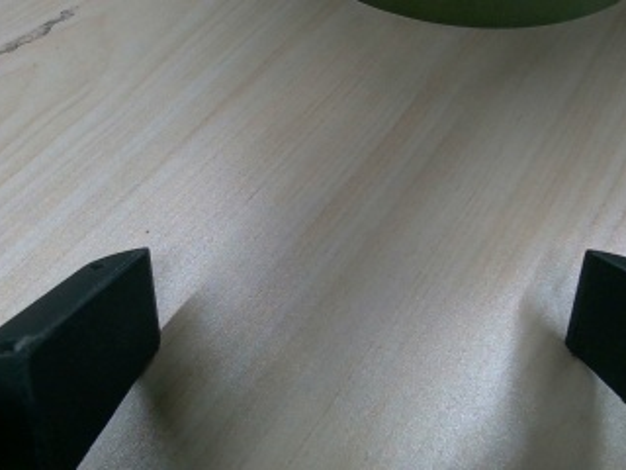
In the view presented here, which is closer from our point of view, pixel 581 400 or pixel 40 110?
pixel 581 400

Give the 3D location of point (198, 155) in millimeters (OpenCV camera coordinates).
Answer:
(-33, -23, 123)

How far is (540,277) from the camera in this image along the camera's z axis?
104 millimetres

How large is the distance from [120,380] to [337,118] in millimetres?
91

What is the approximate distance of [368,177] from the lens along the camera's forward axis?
0.118 m

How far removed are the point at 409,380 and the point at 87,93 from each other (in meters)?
0.127

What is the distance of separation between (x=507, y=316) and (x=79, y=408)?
0.293 feet

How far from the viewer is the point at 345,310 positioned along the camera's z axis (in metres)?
0.102

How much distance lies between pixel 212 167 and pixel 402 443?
3.34 inches

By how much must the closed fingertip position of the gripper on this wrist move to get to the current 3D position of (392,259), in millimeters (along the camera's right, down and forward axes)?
(7, -1, -6)

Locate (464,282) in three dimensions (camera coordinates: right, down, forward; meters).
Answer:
(0.038, 0.012, 0.104)

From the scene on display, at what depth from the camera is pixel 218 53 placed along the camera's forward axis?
0.463 ft

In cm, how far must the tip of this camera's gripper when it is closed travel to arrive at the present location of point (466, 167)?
4.1

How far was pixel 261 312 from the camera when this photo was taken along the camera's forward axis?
0.335 ft

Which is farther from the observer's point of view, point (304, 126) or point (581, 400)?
point (304, 126)

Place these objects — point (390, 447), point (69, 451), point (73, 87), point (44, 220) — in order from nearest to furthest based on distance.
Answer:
point (69, 451) → point (390, 447) → point (44, 220) → point (73, 87)

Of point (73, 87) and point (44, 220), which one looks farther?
point (73, 87)

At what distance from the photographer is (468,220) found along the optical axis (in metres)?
0.112

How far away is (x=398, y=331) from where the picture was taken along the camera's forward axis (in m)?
0.099

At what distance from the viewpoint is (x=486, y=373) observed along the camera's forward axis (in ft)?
0.311

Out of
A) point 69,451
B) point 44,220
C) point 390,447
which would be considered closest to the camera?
point 69,451

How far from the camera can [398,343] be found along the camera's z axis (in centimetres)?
9.8

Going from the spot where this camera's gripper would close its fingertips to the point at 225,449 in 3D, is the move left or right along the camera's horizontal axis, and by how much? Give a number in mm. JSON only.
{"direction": "left", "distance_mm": 31}

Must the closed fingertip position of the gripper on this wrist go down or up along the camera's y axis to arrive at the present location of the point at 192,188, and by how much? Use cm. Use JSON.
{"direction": "up", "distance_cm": 2.0}

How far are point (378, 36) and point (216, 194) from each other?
0.080 meters

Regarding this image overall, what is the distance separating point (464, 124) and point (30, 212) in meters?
0.125

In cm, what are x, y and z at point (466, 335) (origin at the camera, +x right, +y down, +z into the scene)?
(3.6, 2.4, 9.8)
